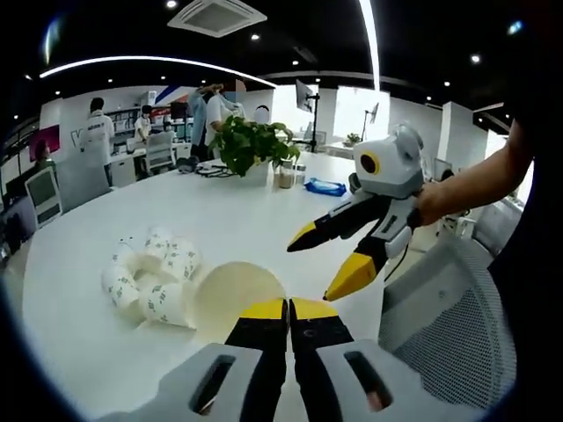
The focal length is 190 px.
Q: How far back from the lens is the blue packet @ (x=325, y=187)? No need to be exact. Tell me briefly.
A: Maybe 776 millimeters.
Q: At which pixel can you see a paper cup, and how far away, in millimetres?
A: (x=236, y=297), 114 millimeters
